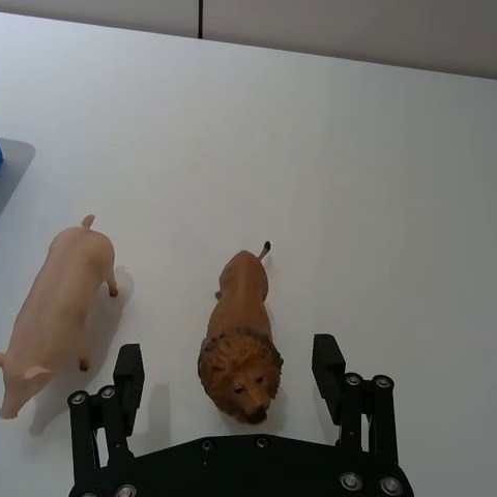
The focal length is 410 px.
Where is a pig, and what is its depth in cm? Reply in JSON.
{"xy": [48, 335], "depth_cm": 17.3}
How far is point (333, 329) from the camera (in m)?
0.23
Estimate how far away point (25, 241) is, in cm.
25.4
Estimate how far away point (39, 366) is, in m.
0.17
